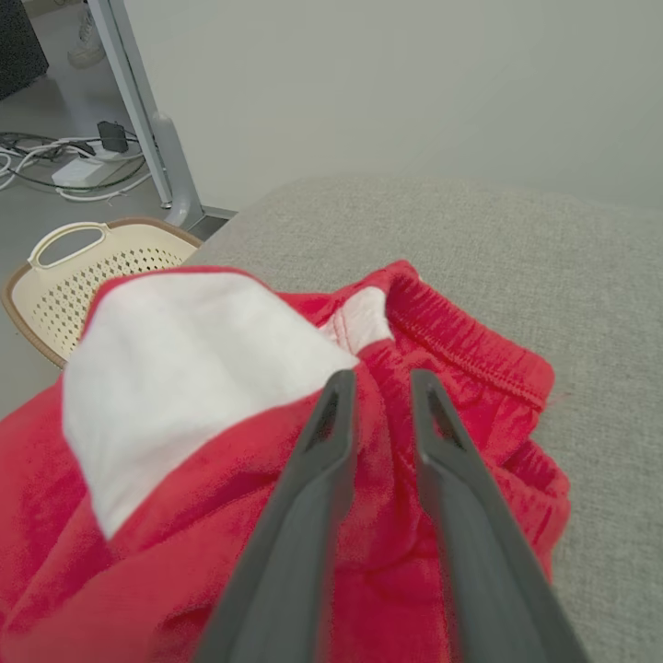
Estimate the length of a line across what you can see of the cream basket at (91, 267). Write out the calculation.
Actual size ≈ 23.7 cm
Edges: (19, 331), (148, 219)
Size in pixels = √((148 - 19)² + (331 - 219)²) = 171 px
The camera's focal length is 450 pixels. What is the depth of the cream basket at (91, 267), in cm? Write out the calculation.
Distance = focal length × actual size / size in pixels = 450 × 23.7 / 171 = 62.4 cm
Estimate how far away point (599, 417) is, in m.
0.173
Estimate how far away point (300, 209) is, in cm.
30.7
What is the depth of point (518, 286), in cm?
23.2
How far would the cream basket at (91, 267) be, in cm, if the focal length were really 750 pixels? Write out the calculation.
Distance = focal length × actual size / size in pixels = 750 × 23.7 / 171 = 103.9 cm
